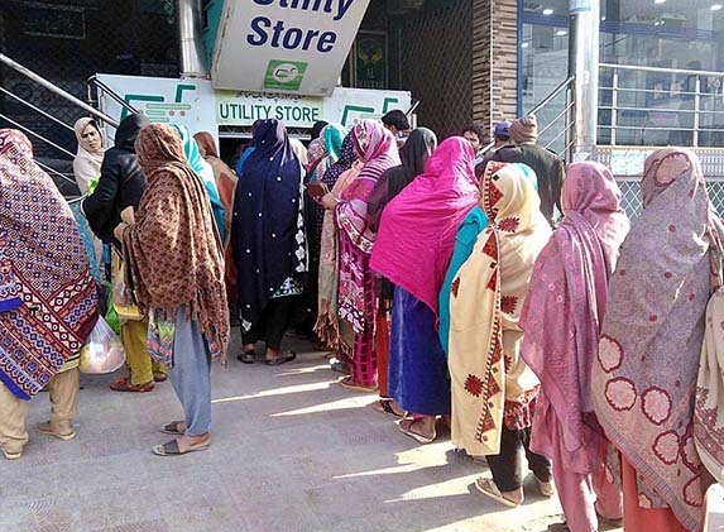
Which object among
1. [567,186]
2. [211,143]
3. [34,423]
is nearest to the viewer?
[567,186]

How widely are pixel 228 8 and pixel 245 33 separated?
258 millimetres

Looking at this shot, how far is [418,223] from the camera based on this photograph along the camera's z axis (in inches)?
126

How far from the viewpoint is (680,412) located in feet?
7.03

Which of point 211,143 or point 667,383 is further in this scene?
point 211,143

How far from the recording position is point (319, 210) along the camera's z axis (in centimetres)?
495

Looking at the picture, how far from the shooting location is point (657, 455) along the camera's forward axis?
2.14 m

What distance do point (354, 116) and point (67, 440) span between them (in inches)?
191

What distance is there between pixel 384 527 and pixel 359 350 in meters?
1.67

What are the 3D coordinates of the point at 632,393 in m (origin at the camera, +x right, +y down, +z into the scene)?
(0.86, 0.41, 2.17)

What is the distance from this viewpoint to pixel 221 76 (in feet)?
22.0

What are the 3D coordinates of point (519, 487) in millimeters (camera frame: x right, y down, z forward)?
(665, 931, 2865)

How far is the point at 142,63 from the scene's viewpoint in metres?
9.45

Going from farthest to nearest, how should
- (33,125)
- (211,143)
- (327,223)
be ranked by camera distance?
1. (33,125)
2. (211,143)
3. (327,223)

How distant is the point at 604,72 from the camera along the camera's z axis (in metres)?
9.94

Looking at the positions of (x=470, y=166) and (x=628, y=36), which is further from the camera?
(x=628, y=36)

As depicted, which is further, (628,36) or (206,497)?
(628,36)

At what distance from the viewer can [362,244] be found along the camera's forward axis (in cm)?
404

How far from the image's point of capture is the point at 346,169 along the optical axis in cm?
456

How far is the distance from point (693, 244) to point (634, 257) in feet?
0.57

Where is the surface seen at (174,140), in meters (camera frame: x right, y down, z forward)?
(-0.85, -0.57, 3.21)

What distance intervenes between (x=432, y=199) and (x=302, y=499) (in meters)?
1.46

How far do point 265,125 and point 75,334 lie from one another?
6.73 feet
